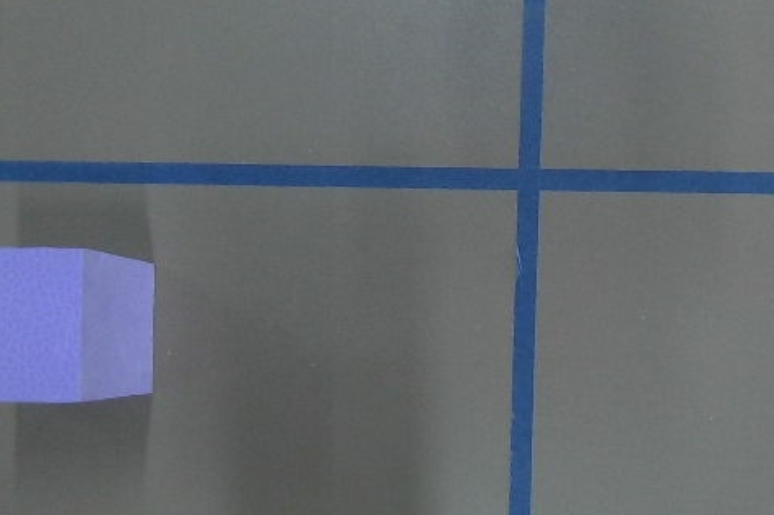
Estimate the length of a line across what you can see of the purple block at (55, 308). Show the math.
Real size ≈ 6.0 cm
Opposite edges: (54, 402), (56, 249)
Size in pixels = √((56 - 54)² + (402 - 249)²) = 153 px
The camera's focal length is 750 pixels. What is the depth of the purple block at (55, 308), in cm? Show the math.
Distance = focal length × real size / size in pixels = 750 × 6.0 / 153 = 29.4 cm
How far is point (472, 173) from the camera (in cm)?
34.9
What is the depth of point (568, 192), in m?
0.349
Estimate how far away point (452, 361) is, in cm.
34.9
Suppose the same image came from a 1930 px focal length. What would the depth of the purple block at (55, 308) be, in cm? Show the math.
Distance = focal length × real size / size in pixels = 1930 × 6.0 / 153 = 75.7 cm
